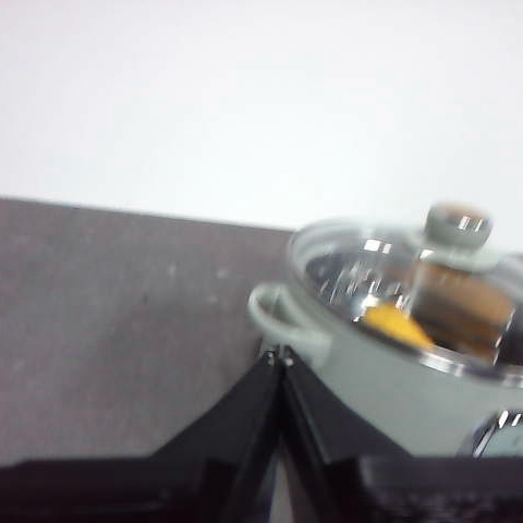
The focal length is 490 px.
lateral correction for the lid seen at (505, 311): Right
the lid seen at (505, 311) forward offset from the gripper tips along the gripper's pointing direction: 28.5cm
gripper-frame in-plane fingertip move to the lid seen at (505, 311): Right: 20.1cm / down: 12.4cm
